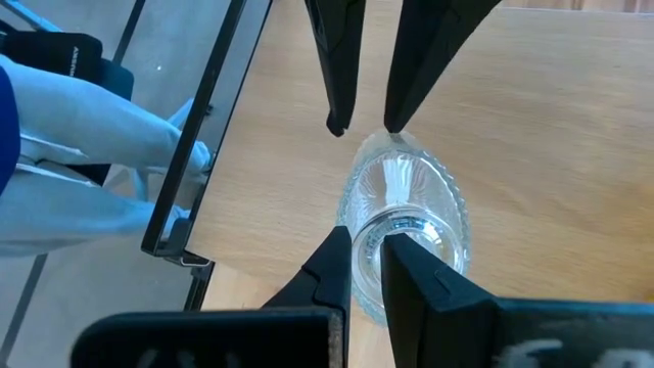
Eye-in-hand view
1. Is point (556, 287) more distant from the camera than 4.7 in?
Yes.
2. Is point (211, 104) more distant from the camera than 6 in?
Yes.
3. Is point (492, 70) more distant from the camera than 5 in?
Yes.
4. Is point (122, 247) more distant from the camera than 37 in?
Yes.
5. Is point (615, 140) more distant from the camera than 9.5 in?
No.
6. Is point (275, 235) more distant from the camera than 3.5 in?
Yes.
